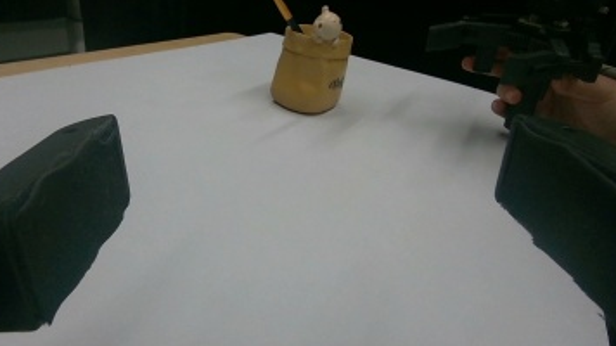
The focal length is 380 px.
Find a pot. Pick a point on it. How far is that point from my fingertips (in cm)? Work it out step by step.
Where the fingertips would meet: pixel (319, 148), depth ≈ 11.2 cm
Pot: pixel (310, 70), depth ≈ 37.5 cm
Ahead = object depth − fingertip depth = 37.5 − 11.2 = 26.3 cm
Right of the fingertips ≈ 1.5 cm
Down from the fingertips ≈ -7.4 cm
Total distance = √(ahead² + right² + down²) = √(26.3² + 1.5² + (-7.4)²) = 27.4 cm
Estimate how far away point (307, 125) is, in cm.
37.2
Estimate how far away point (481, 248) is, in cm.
24.0
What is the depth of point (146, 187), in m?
0.25
